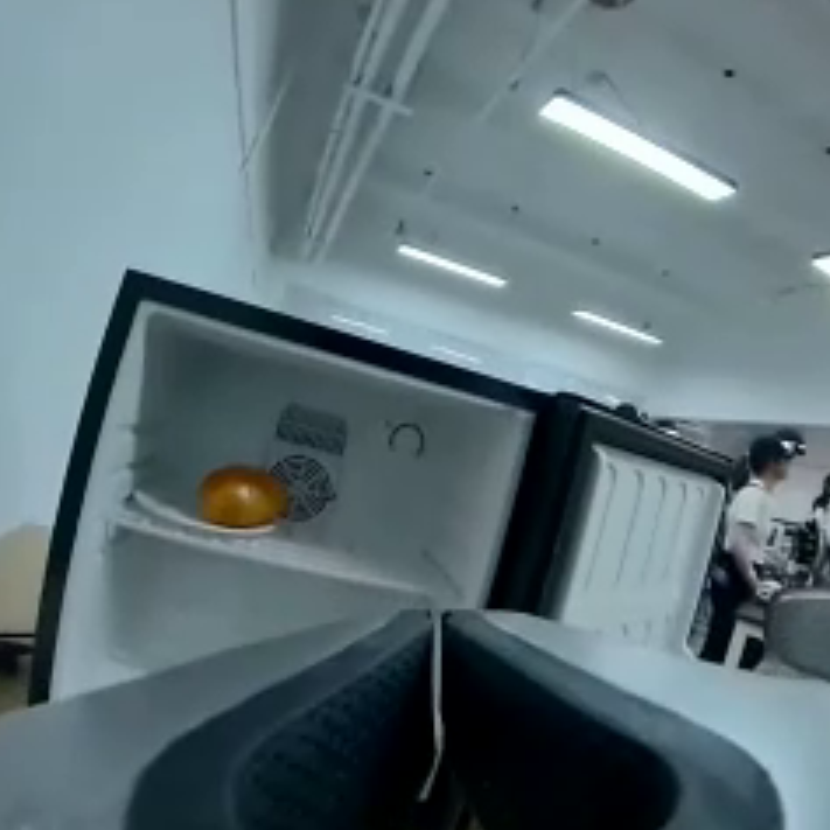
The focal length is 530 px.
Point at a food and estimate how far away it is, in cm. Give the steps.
Location: (239, 499)
Opposite edges: (197, 497), (285, 497)
Span in pixels = 285 − 197 = 88 px
Actual span ≈ 8.6 cm
Depth = focal length × actual span / span in pixels = 530 × 8.6 / 88 = 51.8 cm
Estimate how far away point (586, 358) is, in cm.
535.6
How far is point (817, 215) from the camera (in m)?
3.414
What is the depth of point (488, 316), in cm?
540.9
